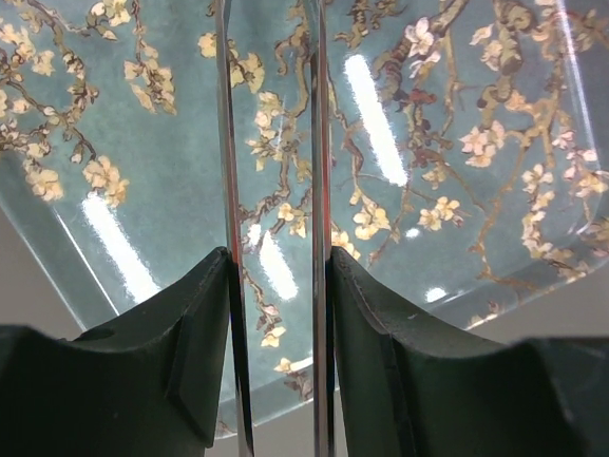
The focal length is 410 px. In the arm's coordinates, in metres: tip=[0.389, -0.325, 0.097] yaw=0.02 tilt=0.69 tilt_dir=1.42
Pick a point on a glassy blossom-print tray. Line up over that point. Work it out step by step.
Glassy blossom-print tray: pixel (75, 77)
Where the gripper would land: (263, 215)
Error right in the picture ≈ -0.088 m
Error up in the picture ≈ 0.071 m
Picture right, in the arm's axes = (cos(yaw), sin(yaw)) = (cos(0.02), sin(0.02)) = (1.000, 0.020)
Picture up, in the arm's axes = (-sin(yaw), cos(yaw)) = (-0.020, 1.000)
Move = error right × picture right + error up × picture up = -0.088 × (1.000, 0.020) + 0.071 × (-0.020, 1.000) = (-0.089, 0.069) m
Goal = tip + move = (0.389, -0.325) + (-0.089, 0.069) = (0.300, -0.256) m
Distance to move = √((-0.089)² + 0.069²) = 0.113 m
Lined up already (within 0.02 m)? 0.113 ≥ 0.02, so no
